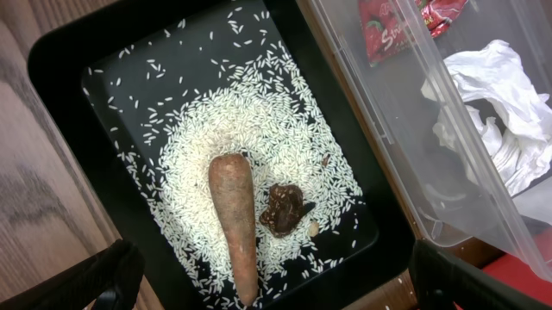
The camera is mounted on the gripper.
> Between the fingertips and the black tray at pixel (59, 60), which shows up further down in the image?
the fingertips
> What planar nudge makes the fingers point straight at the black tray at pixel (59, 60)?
left by 15.6 cm; up by 4.6 cm
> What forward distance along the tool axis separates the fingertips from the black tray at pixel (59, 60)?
13.8 cm
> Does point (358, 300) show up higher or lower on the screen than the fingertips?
lower
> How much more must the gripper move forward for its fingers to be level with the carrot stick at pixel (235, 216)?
9.8 cm
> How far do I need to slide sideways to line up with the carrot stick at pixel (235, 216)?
left by 3.0 cm
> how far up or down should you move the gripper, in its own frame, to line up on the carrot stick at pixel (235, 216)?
down by 6.1 cm
